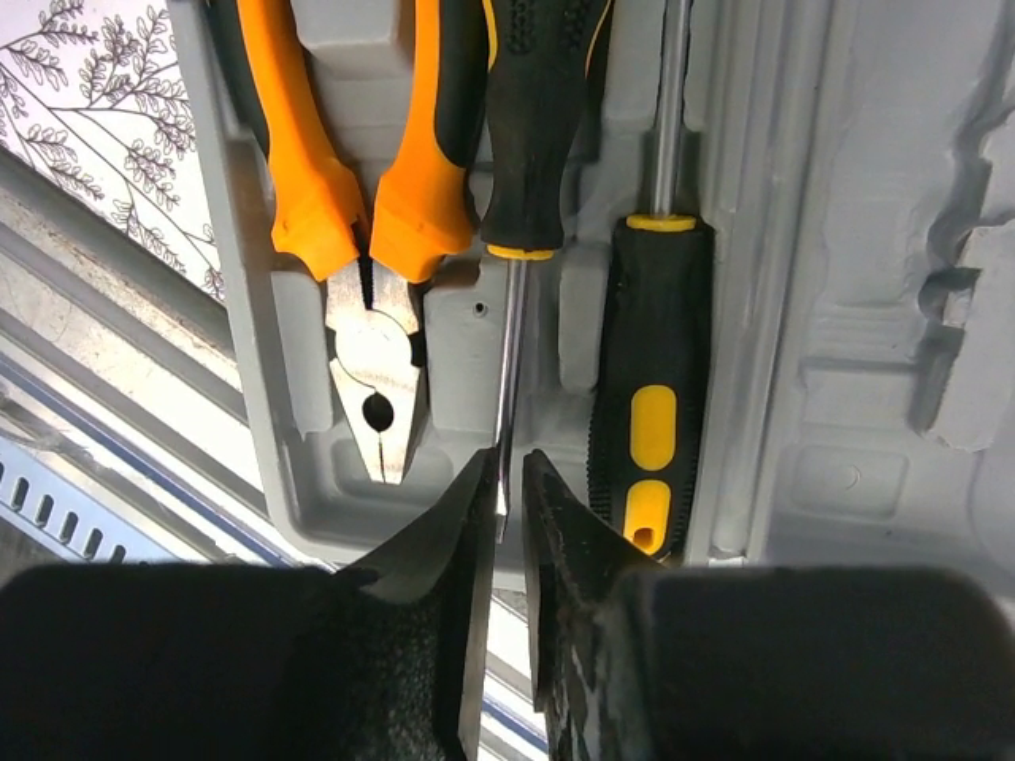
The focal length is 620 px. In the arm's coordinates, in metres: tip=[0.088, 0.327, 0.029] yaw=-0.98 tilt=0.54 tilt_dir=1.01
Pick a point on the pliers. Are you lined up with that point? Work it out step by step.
Pliers: pixel (371, 265)
Where the gripper would land: (530, 426)
Error right in the image: about -0.035 m
Error up in the image: about 0.045 m
Image right, in the arm's axes = (cos(yaw), sin(yaw)) = (cos(-0.98), sin(-0.98)) = (0.557, -0.830)
Image up, in the arm's axes = (-sin(yaw), cos(yaw)) = (0.830, 0.557)
Move = error right * image right + error up * image up = -0.035 * (0.557, -0.830) + 0.045 * (0.830, 0.557) = (0.018, 0.054) m
New position = tip + move = (0.088, 0.327) + (0.018, 0.054) = (0.106, 0.381) m
Length of the move = sqrt(0.018^2 + 0.054^2) = 0.057 m
Lined up (within 0.02 m)? 0.057 >= 0.02, so no
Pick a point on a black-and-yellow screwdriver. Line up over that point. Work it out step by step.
Black-and-yellow screwdriver: pixel (657, 317)
Where the gripper would land: (530, 426)
Error right in the image: about 0.031 m
Error up in the image: about 0.038 m
Image right, in the arm's axes = (cos(yaw), sin(yaw)) = (cos(-0.98), sin(-0.98)) = (0.557, -0.830)
Image up, in the arm's axes = (-sin(yaw), cos(yaw)) = (0.830, 0.557)
Move = error right * image right + error up * image up = 0.031 * (0.557, -0.830) + 0.038 * (0.830, 0.557) = (0.049, -0.005) m
New position = tip + move = (0.088, 0.327) + (0.049, -0.005) = (0.137, 0.322) m
Length of the move = sqrt(0.049^2 + (-0.005)^2) = 0.049 m
Already lined up (within 0.02 m)? 0.049 >= 0.02, so no
